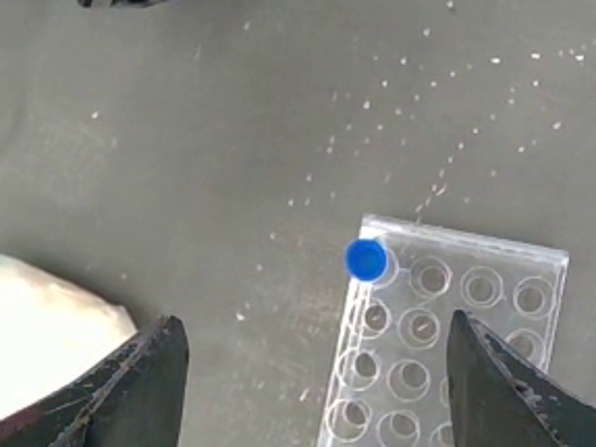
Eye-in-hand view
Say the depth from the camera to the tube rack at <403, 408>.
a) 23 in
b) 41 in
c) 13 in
c)
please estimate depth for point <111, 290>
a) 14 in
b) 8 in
a)
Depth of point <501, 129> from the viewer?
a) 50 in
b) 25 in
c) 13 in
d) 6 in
c)
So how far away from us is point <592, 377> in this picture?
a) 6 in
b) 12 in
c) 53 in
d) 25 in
b)
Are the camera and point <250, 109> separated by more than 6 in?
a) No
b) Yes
b)
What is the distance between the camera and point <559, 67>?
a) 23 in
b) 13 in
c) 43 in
b)
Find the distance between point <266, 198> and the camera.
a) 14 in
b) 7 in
a)
